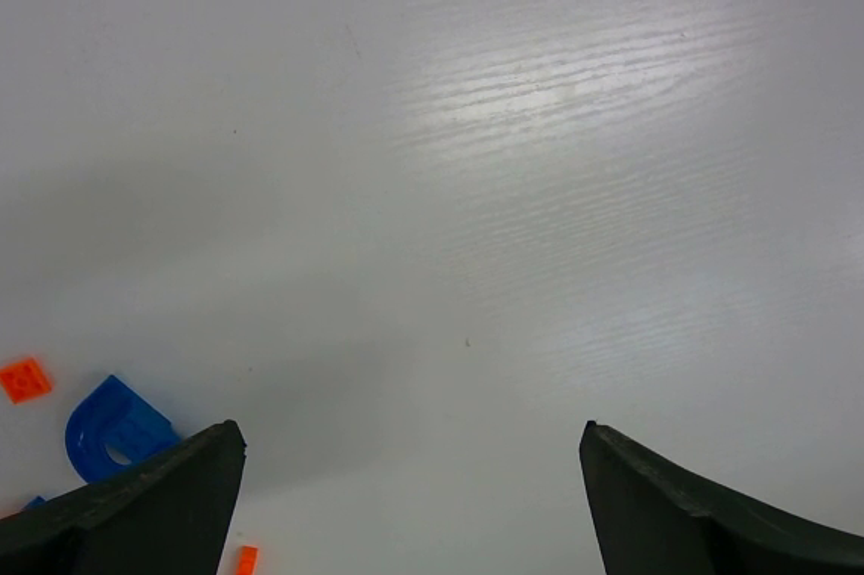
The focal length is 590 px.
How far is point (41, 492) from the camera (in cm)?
26.7
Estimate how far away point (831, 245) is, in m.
0.293
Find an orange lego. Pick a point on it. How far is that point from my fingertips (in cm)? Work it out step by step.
Where the fingertips would meet: at (408, 437), depth ≈ 14.9 cm
Orange lego: at (24, 382), depth ≈ 25.0 cm
Ahead = object depth - fingertip depth = 25.0 - 14.9 = 10.1 cm
Right of the fingertips ≈ -16.8 cm
Down from the fingertips ≈ -1.1 cm
Total distance = sqrt(ahead^2 + right^2 + down^2) = sqrt(10.1^2 + (-16.8)^2 + (-1.1)^2) = 19.6 cm
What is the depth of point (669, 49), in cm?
25.0
